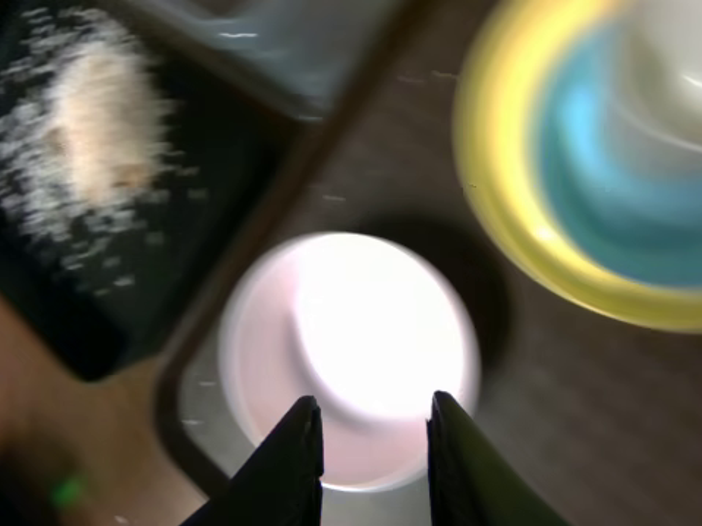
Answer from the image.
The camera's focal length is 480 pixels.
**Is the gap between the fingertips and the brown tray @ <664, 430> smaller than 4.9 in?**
no

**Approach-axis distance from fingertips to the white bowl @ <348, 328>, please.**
0.16 m

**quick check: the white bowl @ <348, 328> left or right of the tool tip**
left

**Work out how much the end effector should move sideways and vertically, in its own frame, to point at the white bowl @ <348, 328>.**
0.01 m left, 0.07 m down

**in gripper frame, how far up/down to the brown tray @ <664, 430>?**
0.10 m down

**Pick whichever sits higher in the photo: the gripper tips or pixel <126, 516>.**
the gripper tips

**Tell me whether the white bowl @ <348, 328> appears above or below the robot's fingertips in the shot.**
above

